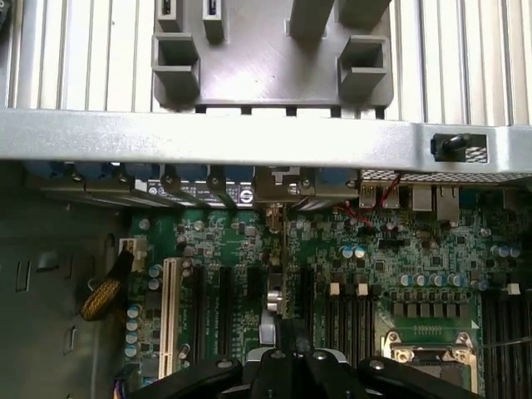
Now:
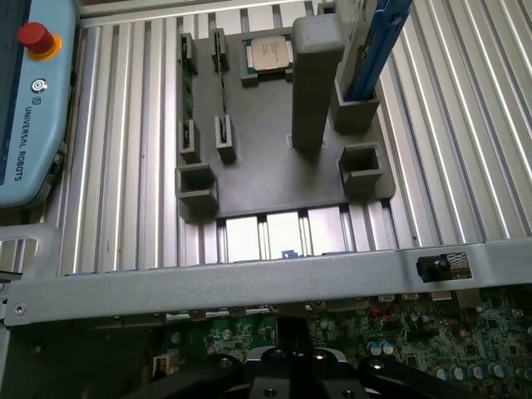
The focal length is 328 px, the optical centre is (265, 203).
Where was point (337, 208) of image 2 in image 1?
[328, 110]
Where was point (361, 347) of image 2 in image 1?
[332, 250]
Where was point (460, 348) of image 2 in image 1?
[427, 259]
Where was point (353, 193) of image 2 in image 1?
[349, 95]
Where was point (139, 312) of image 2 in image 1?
[103, 159]
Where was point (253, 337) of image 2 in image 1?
[226, 231]
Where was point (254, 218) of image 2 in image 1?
[238, 109]
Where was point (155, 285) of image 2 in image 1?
[123, 129]
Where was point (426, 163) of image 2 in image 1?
[430, 74]
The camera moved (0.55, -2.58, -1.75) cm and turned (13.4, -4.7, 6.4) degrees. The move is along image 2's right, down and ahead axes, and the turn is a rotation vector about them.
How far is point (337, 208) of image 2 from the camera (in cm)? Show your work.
Match in image 1: (328, 110)
Lens distortion: small
With the camera's turn undone = (328, 110) rotated by (-13.4, 4.7, -6.4) degrees = (347, 180)
Disparity in y = 180 - 208 = -28 px
Pixels from centre = 180 - 203 = -23 px
Depth = (focal length * move down - pixels from centre * move ahead) / disparity = (328 * (-2.58) - (-23) * (-1.75)) / (-28) = (-846.24 - 40.25) / (-28) = -886.49 / (-28) = 31.7 cm
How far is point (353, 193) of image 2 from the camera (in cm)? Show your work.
Match in image 1: (349, 95)
Lens distortion: small
With the camera's turn undone = (349, 95) rotated by (-13.4, 4.7, -6.4) degrees = (365, 164)
Disparity in y = 164 - 193 = -29 px
Pixels from centre = 164 - 203 = -39 px
Depth = (focal length * move down - pixels from centre * move ahead) / disparity = (328 * (-2.58) - (-39) * (-1.75)) / (-29) = (-846.24 - 68.25) / (-29) = -914.49 / (-29) = 31.5 cm
